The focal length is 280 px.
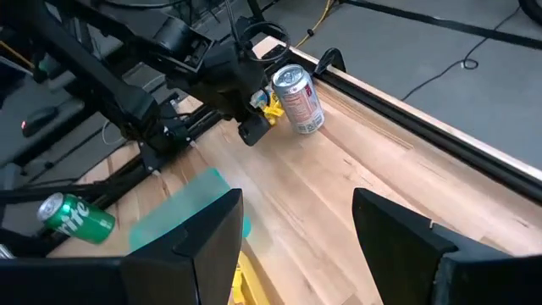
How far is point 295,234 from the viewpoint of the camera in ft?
1.391

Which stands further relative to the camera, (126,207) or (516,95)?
(516,95)

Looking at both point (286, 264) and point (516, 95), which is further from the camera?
point (516, 95)

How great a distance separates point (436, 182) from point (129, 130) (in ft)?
1.853

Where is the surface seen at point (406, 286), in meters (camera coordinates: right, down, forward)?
(0.034, 0.035, 0.071)

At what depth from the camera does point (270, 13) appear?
2.843 meters

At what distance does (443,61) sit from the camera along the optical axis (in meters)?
1.635

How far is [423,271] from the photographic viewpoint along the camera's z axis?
0.208 ft

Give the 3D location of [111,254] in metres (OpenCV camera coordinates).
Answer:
(-0.328, 0.202, 0.541)

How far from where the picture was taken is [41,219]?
48.5 centimetres

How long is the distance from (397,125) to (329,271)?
0.868ft

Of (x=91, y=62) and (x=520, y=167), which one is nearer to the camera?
(x=520, y=167)

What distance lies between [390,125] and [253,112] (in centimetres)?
24.1

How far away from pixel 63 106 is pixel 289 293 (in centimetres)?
98.2

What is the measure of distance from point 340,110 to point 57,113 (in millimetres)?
941

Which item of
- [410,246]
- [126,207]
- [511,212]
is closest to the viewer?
[410,246]

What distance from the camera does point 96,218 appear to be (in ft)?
1.783

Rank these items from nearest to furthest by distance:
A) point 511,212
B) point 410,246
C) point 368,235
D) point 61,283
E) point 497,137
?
1. point 61,283
2. point 410,246
3. point 368,235
4. point 511,212
5. point 497,137

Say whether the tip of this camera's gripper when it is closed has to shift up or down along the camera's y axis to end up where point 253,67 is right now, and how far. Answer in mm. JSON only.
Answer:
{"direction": "up", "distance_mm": 146}

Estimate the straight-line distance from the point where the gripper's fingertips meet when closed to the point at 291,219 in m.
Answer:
0.344

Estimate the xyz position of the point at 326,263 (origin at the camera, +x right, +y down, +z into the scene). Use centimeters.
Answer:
(7.0, 15.3, 38.2)

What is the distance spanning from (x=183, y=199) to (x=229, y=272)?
1.445ft

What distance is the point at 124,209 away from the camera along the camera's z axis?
1.985ft

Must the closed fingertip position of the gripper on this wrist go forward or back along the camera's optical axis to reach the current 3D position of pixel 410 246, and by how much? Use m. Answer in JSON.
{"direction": "back", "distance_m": 0.041}

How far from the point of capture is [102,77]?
0.485 m

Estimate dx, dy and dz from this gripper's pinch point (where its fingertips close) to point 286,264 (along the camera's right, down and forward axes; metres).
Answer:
(0.005, 0.145, 0.293)

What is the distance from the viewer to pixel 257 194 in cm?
49.6
